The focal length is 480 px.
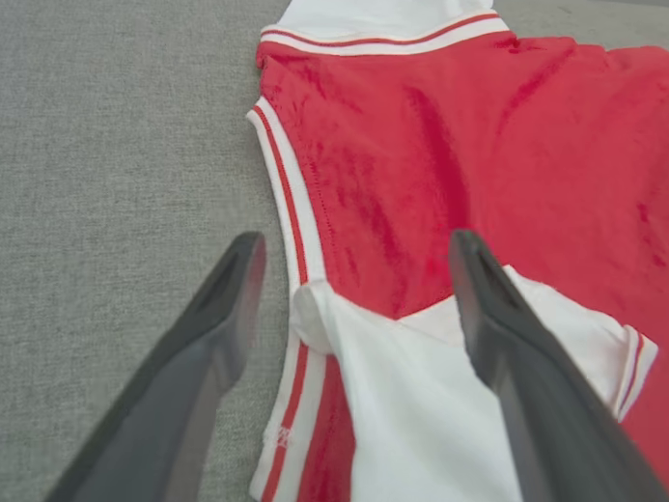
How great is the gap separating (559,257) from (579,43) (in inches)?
7.05

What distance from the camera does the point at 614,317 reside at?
21.2cm

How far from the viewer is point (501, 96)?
0.881 feet

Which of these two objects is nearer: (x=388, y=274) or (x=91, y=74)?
(x=388, y=274)

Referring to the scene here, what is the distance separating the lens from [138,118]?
224mm

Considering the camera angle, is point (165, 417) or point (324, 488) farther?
point (324, 488)

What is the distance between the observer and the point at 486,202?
0.756 feet

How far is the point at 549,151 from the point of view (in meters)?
0.258

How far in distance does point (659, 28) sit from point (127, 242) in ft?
1.500

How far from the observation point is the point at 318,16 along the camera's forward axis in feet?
0.954

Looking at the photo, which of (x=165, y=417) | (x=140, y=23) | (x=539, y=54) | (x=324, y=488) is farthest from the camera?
(x=539, y=54)

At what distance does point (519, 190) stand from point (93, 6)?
0.265m

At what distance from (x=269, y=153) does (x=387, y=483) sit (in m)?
0.141

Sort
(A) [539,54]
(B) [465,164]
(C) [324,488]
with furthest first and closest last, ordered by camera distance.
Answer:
(A) [539,54] → (B) [465,164] → (C) [324,488]

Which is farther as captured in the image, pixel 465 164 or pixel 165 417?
pixel 465 164

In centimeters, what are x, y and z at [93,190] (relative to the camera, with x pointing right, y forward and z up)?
(-10.4, 20.1, 2.6)

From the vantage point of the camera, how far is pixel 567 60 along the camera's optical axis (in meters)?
0.299

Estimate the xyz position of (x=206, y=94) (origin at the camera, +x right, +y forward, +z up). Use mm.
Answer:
(-66, 239, 82)

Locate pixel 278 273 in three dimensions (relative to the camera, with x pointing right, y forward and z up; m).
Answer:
(-0.023, 0.198, -0.009)

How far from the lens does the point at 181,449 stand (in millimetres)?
68

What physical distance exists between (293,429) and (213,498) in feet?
0.109

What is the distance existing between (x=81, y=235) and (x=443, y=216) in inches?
6.22

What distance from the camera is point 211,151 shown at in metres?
0.221
